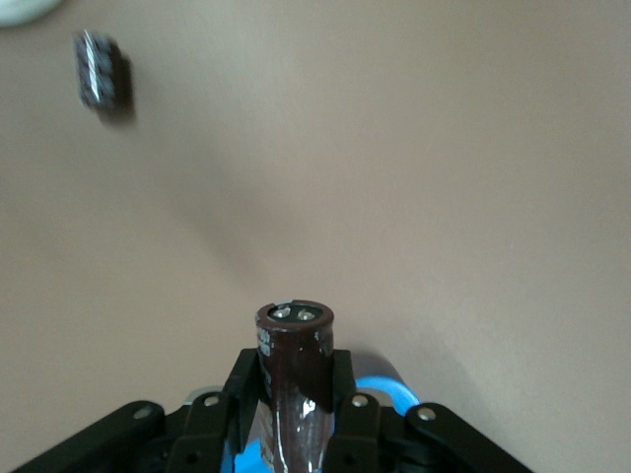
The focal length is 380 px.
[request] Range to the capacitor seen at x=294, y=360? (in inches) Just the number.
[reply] 5.5
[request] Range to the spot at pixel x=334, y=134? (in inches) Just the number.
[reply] 11.7
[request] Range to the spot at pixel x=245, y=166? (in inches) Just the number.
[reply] 11.8
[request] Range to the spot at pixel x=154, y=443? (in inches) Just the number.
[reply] 4.1
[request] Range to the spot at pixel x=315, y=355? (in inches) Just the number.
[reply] 5.6
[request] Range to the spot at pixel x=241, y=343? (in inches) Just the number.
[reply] 12.2
